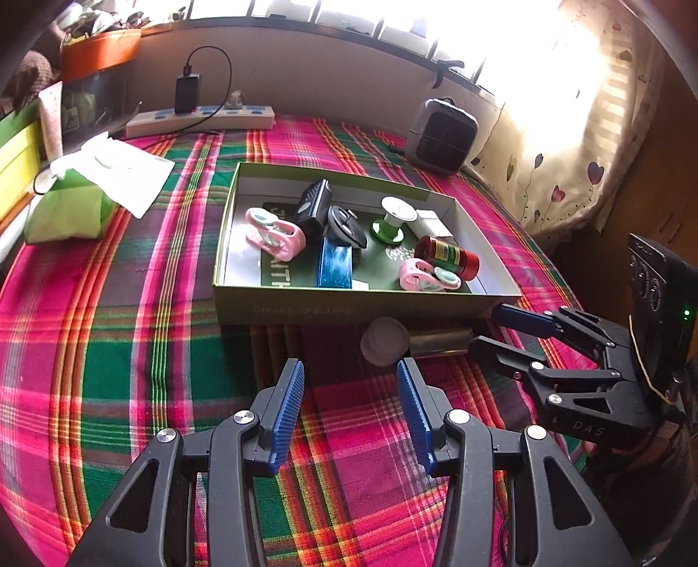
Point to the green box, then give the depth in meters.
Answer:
(305, 305), 0.148 meters

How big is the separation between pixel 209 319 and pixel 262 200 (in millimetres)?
134

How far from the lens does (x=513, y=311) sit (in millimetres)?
184

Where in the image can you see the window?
(501, 39)

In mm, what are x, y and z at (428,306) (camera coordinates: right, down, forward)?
(55, 7, 177)

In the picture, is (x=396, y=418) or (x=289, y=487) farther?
(x=396, y=418)

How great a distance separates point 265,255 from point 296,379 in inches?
4.45

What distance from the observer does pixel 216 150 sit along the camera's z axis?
281 millimetres

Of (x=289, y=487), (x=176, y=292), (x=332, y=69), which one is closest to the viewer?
(x=289, y=487)

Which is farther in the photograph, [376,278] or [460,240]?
[460,240]

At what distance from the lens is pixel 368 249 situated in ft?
0.758

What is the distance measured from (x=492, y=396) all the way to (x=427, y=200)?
21.7 centimetres

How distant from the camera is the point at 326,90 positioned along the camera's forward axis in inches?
18.11

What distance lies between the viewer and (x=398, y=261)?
0.766 feet

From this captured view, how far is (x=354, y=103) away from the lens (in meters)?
0.494

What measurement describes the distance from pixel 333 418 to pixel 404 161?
447 mm

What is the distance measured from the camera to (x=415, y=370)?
0.106m

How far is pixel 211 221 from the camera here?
19.9 cm

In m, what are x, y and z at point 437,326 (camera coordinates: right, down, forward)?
(0.067, 0.022, 0.194)
